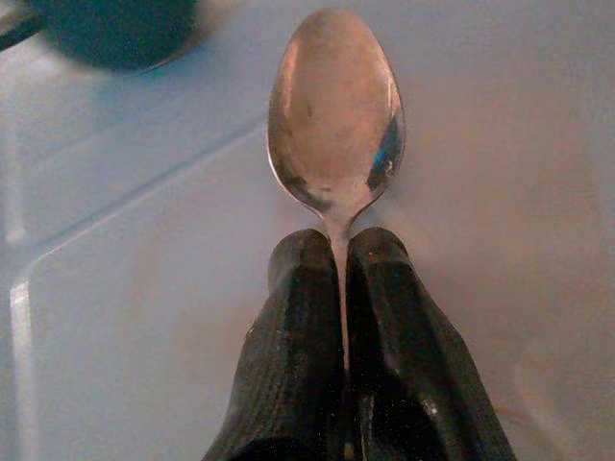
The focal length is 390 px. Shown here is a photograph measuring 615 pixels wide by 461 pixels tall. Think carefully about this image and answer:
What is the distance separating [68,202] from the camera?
0.12m

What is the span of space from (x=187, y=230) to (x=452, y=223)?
77mm

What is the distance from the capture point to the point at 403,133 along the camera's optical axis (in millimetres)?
112

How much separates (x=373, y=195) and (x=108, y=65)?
0.11m

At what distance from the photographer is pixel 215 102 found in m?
0.14

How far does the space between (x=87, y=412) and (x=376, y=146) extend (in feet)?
0.34

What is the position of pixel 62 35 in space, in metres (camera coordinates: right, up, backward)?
(-0.081, 0.063, -0.130)

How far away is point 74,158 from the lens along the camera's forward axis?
0.441ft

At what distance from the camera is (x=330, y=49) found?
0.11 metres

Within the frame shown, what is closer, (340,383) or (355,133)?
(340,383)

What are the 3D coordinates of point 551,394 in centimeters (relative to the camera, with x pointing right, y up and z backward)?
(5.4, -3.8, -8.5)

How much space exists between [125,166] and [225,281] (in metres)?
0.05

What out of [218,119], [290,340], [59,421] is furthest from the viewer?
[218,119]

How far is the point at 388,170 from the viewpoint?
108mm

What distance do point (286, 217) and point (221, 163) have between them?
0.099 feet

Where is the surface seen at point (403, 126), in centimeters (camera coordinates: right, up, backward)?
(2.9, 2.8, -11.2)

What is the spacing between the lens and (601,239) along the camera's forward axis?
10.0cm

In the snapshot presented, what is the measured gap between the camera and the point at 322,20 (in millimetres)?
114

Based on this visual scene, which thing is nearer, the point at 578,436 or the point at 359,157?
the point at 578,436

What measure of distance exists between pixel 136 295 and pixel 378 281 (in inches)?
2.98

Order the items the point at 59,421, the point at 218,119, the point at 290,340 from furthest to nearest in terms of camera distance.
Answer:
the point at 218,119 > the point at 59,421 > the point at 290,340

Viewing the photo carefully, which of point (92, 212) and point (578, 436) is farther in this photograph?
point (92, 212)

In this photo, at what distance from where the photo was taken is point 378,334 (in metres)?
0.06
